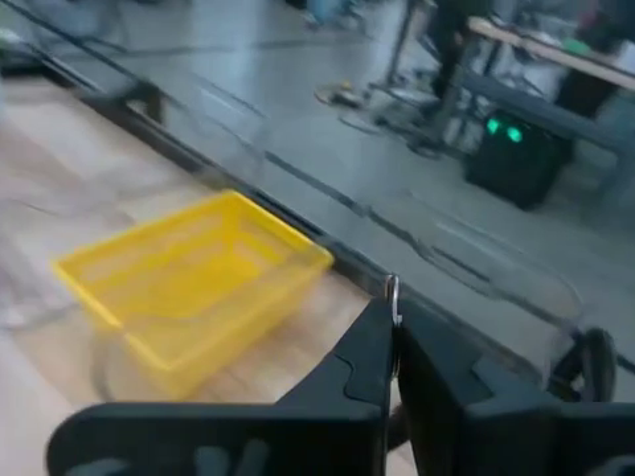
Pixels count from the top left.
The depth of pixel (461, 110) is 2.86 metres.
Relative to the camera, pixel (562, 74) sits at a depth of 2.31 metres.
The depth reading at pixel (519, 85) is 2.54 metres.
